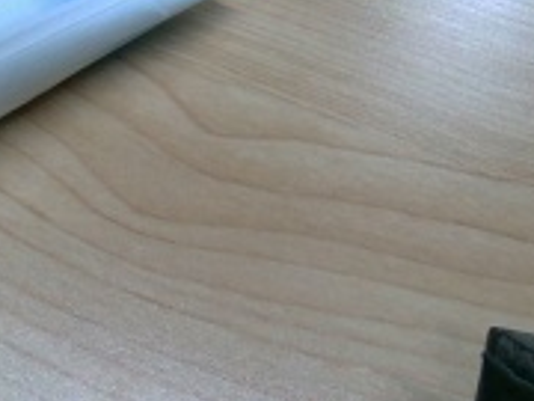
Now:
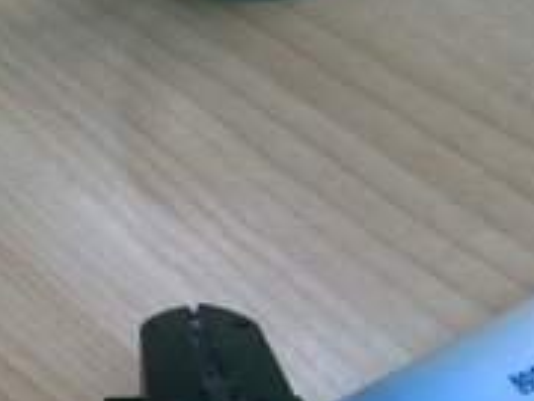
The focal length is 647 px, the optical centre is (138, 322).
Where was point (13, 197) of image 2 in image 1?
out of view
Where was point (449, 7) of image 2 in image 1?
out of view
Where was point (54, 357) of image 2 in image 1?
out of view
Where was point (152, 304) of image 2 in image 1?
out of view
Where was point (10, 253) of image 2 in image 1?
out of view
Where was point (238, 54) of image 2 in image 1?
out of view
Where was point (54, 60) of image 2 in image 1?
out of view
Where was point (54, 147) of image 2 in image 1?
out of view
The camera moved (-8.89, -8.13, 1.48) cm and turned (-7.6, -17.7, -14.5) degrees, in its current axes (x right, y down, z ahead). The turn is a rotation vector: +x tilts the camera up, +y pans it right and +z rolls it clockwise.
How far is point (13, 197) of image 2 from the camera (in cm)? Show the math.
Same point in image 1: out of view, so can't triangulate
Estimated depth ~ 16.8 cm
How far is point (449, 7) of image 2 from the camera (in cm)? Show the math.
Same point in image 1: out of view, so can't triangulate
Estimated depth ~ 16.4 cm
